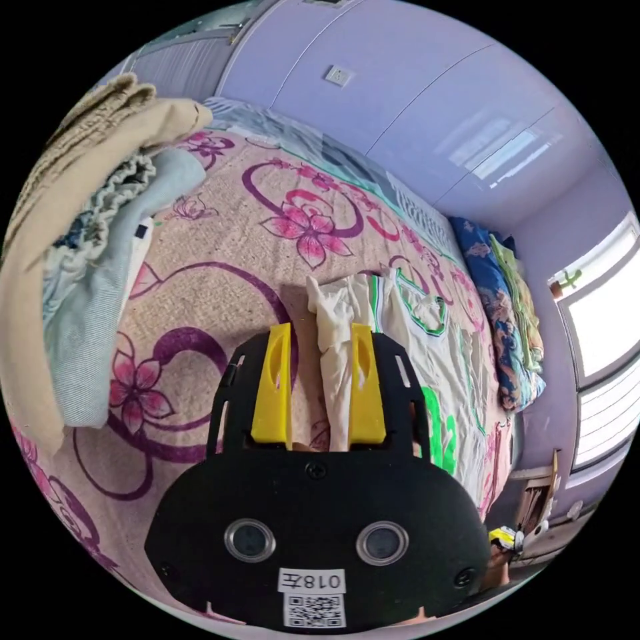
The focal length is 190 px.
I'd like to know the distance between the point at column 197, row 431 and the point at column 237, row 166.
a: 47 mm
b: 102 mm
c: 474 mm
d: 220 mm
Answer: c: 474 mm
How far is the point at column 376, row 199 away from the point at column 168, row 219?
a: 628 mm
b: 987 mm
Answer: a: 628 mm
Report the depth value at the point at column 168, row 219.
a: 570 mm
b: 185 mm
c: 105 mm
d: 325 mm
Answer: b: 185 mm
What depth does the camera see the point at column 308, row 315 at?
a: 430 mm
b: 247 mm
c: 749 mm
Answer: b: 247 mm
What's the depth to the point at column 237, row 166?
a: 576 mm
b: 290 mm
Answer: b: 290 mm
Estimate how far from the lens the point at column 301, row 321 is.
a: 121 mm
b: 917 mm
c: 238 mm
d: 467 mm
Answer: c: 238 mm
camera to the point at column 197, row 431 distance pls
a: 320 mm
b: 210 mm
c: 138 mm
d: 487 mm
Answer: c: 138 mm
